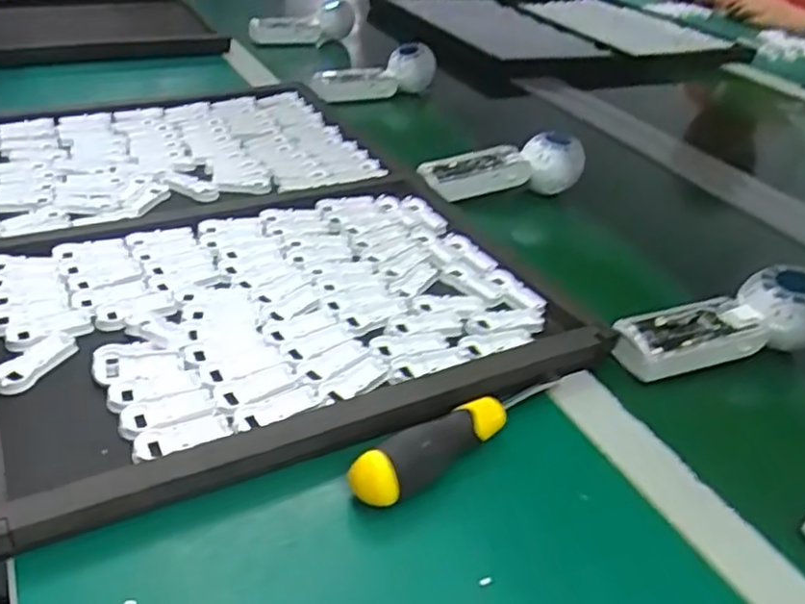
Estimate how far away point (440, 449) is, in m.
0.42
